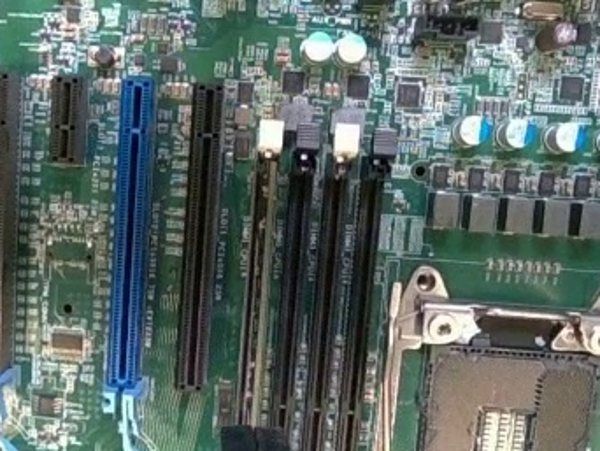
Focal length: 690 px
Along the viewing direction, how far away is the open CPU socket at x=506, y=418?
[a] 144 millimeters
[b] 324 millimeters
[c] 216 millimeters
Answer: c
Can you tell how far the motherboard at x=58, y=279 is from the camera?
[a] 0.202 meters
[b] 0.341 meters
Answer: a
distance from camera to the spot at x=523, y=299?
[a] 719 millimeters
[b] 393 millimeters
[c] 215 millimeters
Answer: c
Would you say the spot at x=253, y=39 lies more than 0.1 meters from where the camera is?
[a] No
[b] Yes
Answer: b
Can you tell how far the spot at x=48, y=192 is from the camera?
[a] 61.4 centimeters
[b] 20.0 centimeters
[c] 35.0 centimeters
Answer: b
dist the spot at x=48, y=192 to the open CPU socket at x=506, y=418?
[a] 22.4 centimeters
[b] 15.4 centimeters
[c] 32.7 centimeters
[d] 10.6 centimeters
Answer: b
